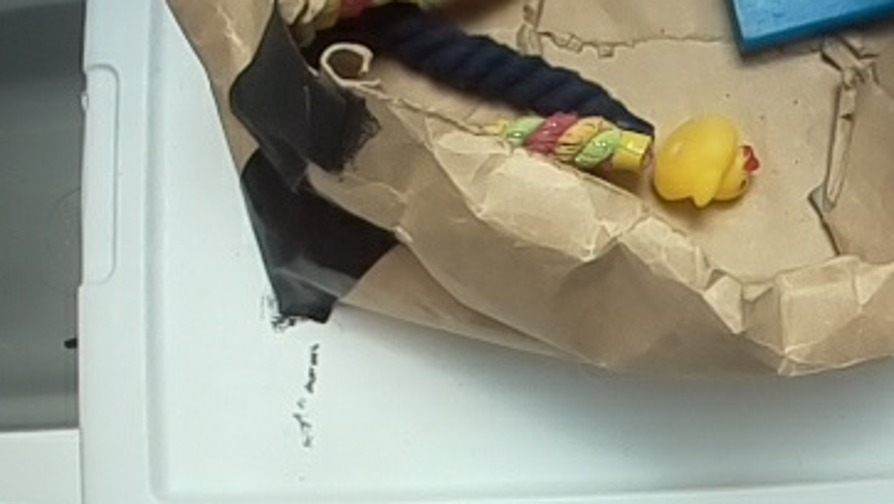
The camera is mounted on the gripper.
Operator: To place the yellow duck at the horizontal centre of the image, should we move it left or right?
Robot: left
Operator: With fingers that open to 2 inches, is the yellow duck narrow enough for the gripper to close around it? (yes/no)
Robot: yes
